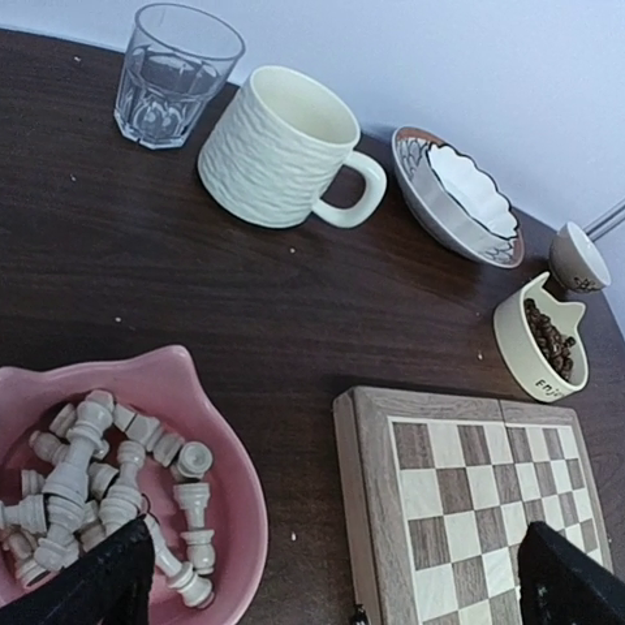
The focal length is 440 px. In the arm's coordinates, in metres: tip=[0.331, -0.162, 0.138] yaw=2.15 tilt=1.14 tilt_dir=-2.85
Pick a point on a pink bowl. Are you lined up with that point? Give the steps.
Pink bowl: pixel (158, 383)
Spot straight below the gripper: (207, 569)
Error right in the image ≈ -0.039 m
Error up in the image ≈ 0.072 m
Image right, in the arm's axes = (cos(yaw), sin(yaw)) = (cos(2.15), sin(2.15)) = (-0.547, 0.837)
Image up, in the arm's axes = (-sin(yaw), cos(yaw)) = (-0.837, -0.547)
Move = error right × image right + error up × image up = -0.039 × (-0.547, 0.837) + 0.072 × (-0.837, -0.547) = (-0.039, -0.072) m
Target = tip + move = (0.331, -0.162) + (-0.039, -0.072) = (0.292, -0.234) m
Distance to move = √((-0.039)² + (-0.072)²) = 0.082 m
Lined up (within 0.02 m)? 0.082 ≥ 0.02, so no
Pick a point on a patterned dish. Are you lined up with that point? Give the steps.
Patterned dish: pixel (430, 179)
Spot straight below the gripper: (207, 569)
Error right in the image ≈ 0.150 m
Error up in the image ≈ 0.348 m
Image right, in the arm's axes = (cos(yaw), sin(yaw)) = (cos(2.15), sin(2.15)) = (-0.547, 0.837)
Image up, in the arm's axes = (-sin(yaw), cos(yaw)) = (-0.837, -0.547)
Move = error right × image right + error up × image up = 0.150 × (-0.547, 0.837) + 0.348 × (-0.837, -0.547) = (-0.373, -0.065) m
Target = tip + move = (0.331, -0.162) + (-0.373, -0.065) = (-0.042, -0.227) m
Distance to move = √((-0.373)² + (-0.065)²) = 0.379 m
Lined up (within 0.02 m)? 0.379 ≥ 0.02, so no
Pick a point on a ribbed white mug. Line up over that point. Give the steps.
Ribbed white mug: pixel (283, 139)
Spot straight below the gripper: (207, 569)
Error right in the image ≈ -0.013 m, ignoring height (the point only appears right of the landing spot because of the viewpoint)
Error up in the image ≈ 0.232 m
Image right, in the arm's axes = (cos(yaw), sin(yaw)) = (cos(2.15), sin(2.15)) = (-0.547, 0.837)
Image up, in the arm's axes = (-sin(yaw), cos(yaw)) = (-0.837, -0.547)
Move = error right × image right + error up × image up = -0.013 × (-0.547, 0.837) + 0.232 × (-0.837, -0.547) = (-0.187, -0.138) m
Target = tip + move = (0.331, -0.162) + (-0.187, -0.138) = (0.144, -0.300) m
Distance to move = √((-0.187)² + (-0.138)²) = 0.232 m
Lined up before moving (within 0.02 m)? 0.232 ≥ 0.02, so no
